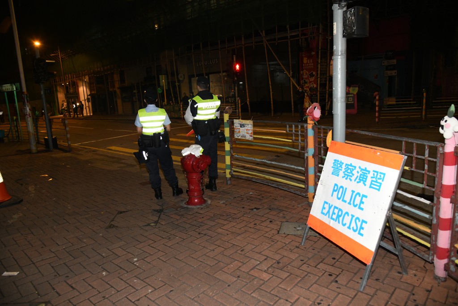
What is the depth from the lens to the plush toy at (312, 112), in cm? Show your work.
Opposite edges: (314, 102), (314, 121)
Real span parallel to the image plane ≈ 28.9 cm
Apparent span = 121 - 102 = 19 px
Focal length ≈ 330 px
Distance = focal length * real span / apparent span = 330 * 28.9 / 19 = 501.9 cm
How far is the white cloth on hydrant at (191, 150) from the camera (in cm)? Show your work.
Opposite edges: (182, 149), (203, 151)
Real span parallel to the image plane ≈ 37.1 cm
Apparent span = sqrt((203 - 182)^2 + (151 - 149)^2) = 21 px
Distance = focal length * real span / apparent span = 330 * 37.1 / 21 = 583.0 cm
